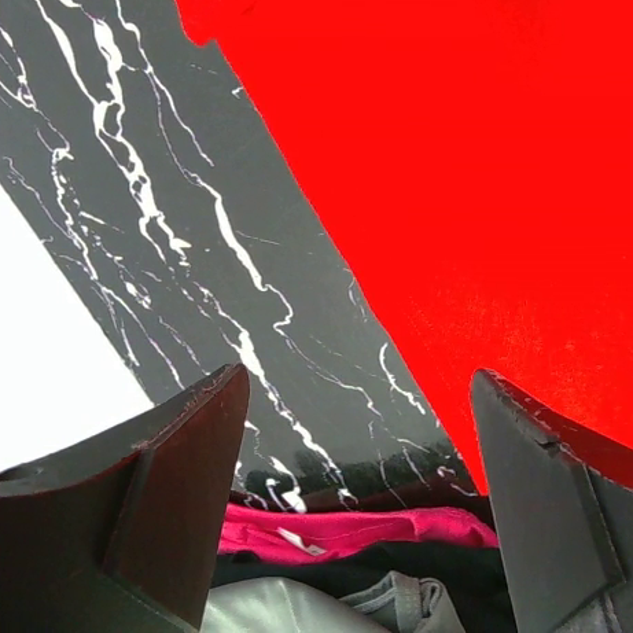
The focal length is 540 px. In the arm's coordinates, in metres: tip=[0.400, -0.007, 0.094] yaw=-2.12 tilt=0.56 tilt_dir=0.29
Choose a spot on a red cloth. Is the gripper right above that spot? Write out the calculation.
Red cloth: pixel (283, 537)
Where the gripper would land: (447, 269)
Offset right in the image: about -0.089 m
Offset up in the image: about -0.203 m
Image right, in the arm's axes = (cos(yaw), sin(yaw)) = (cos(-2.12), sin(-2.12)) = (-0.522, -0.853)
Image up, in the arm's axes = (-sin(yaw), cos(yaw)) = (0.853, -0.522)
Move = offset right * image right + offset up * image up = -0.089 * (-0.522, -0.853) + (-0.203) * (0.853, -0.522) = (-0.127, 0.182) m
New position = tip + move = (0.400, -0.007) + (-0.127, 0.182) = (0.273, 0.175) m
Length of the move = sqrt((-0.127)^2 + 0.182^2) = 0.222 m
Lined up (within 0.02 m)? 0.222 >= 0.02, so no
